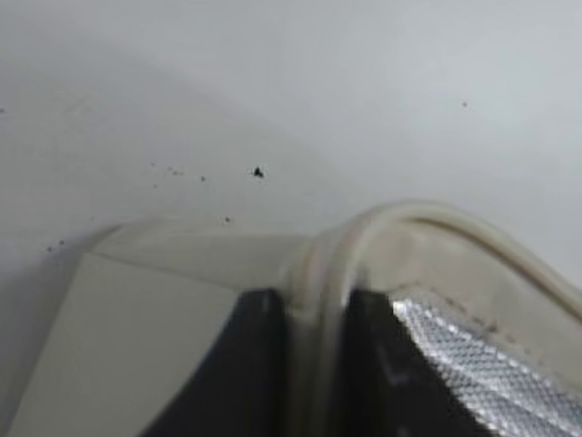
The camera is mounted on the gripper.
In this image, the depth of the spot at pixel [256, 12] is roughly 0.276 m.
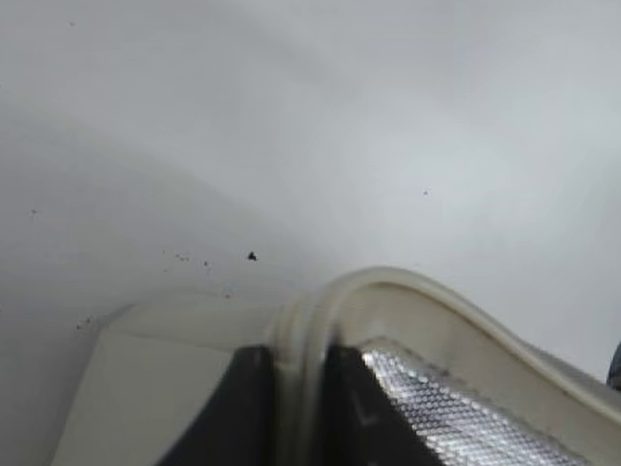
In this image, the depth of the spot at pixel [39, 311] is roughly 0.234 m.
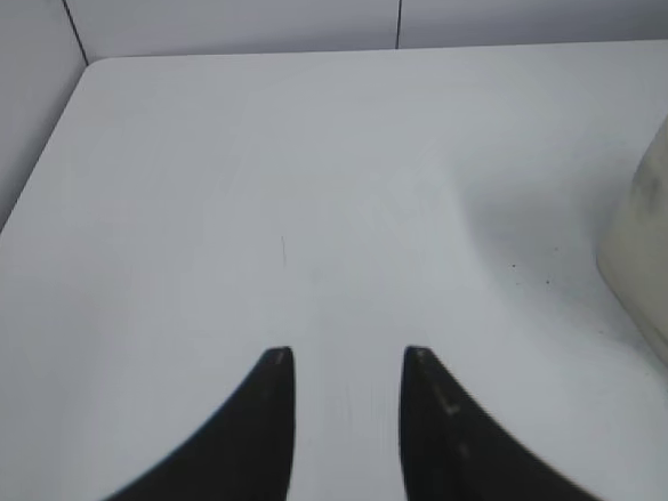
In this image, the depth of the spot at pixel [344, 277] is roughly 0.453 m.
